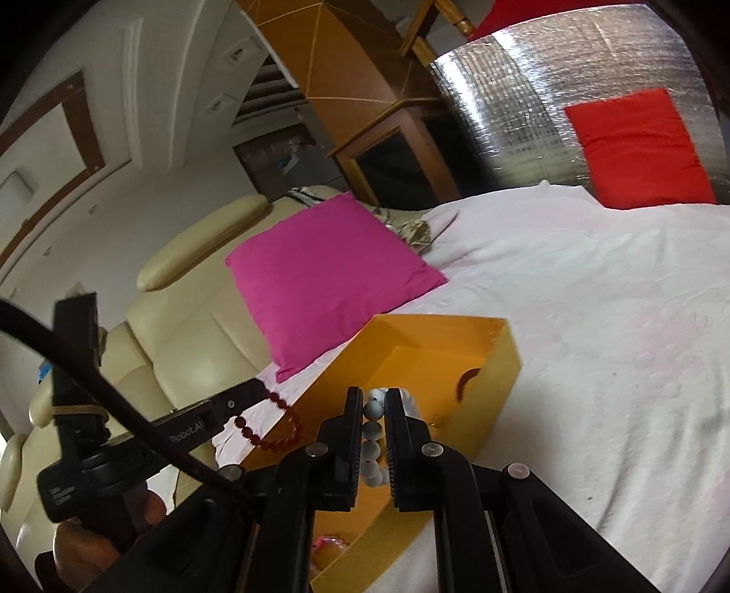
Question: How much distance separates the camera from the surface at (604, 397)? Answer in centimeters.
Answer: About 17.0 cm

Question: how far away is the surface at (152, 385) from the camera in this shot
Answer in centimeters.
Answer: About 63.4 cm

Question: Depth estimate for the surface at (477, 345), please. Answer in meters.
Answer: About 0.274 m

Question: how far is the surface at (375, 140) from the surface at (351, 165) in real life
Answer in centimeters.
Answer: About 17.9 cm

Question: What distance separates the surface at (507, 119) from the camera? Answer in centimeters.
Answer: About 68.4 cm

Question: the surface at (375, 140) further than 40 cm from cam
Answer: Yes

